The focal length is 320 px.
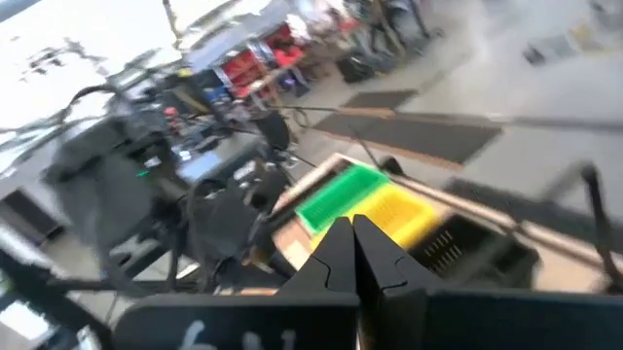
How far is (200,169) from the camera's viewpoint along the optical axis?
1236mm

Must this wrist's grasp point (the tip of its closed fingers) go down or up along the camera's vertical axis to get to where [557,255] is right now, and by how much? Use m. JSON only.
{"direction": "down", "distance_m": 0.068}

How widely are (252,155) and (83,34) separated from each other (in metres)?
3.589

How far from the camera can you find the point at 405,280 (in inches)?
2.48

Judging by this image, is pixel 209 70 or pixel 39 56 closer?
pixel 39 56

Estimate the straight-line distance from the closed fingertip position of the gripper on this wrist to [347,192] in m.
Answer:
0.461

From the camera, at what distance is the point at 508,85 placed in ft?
8.513

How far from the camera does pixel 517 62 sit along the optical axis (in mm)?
2867

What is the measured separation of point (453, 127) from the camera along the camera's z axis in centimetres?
247.3

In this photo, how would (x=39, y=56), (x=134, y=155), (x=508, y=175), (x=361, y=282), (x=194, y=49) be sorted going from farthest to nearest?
(x=194, y=49)
(x=39, y=56)
(x=508, y=175)
(x=134, y=155)
(x=361, y=282)

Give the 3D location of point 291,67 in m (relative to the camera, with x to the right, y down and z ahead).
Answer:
(-0.363, -1.581, 4.548)

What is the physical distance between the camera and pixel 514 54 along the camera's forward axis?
9.936ft

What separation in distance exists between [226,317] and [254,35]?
15.827 feet

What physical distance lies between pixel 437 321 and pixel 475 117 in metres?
2.720

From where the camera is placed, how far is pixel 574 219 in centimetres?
72.2

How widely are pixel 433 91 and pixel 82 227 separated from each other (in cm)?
349.0

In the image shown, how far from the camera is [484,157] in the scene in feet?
6.585

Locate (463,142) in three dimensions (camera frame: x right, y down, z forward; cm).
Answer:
(105.3, -24.4, 223.5)

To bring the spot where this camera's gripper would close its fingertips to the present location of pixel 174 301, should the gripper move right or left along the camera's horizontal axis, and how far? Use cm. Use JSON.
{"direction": "left", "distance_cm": 2.6}

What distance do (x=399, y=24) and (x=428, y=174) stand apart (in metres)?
3.032

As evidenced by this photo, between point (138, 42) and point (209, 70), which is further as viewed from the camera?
point (209, 70)

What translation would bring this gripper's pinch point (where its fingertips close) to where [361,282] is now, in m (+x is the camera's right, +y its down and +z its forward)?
(0.001, 0.010, -0.025)

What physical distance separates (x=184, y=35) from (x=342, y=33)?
2.149 m

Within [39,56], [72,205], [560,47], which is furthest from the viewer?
[39,56]

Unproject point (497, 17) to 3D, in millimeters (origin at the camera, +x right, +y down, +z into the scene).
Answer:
(2245, -1977, 3839)

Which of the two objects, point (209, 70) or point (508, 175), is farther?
point (209, 70)

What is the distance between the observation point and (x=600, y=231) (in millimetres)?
270
